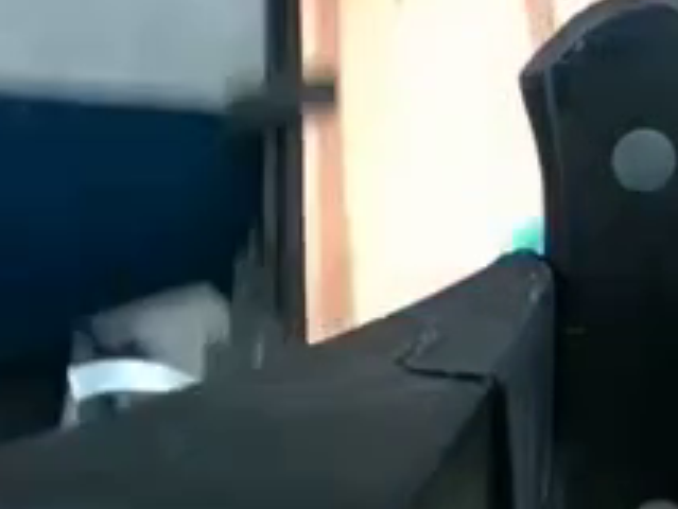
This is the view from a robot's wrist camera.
1. If I'm looking through this camera, how far away is the black-handled knife at pixel column 631, row 192, in inches?
3.7 inches
2. Please report the distance between the lens and the spot at pixel column 345, row 58. [inches]
22.2 inches
3. is the spot at pixel column 256, row 281 more distant from the lens than the spot at pixel column 520, row 383
Yes
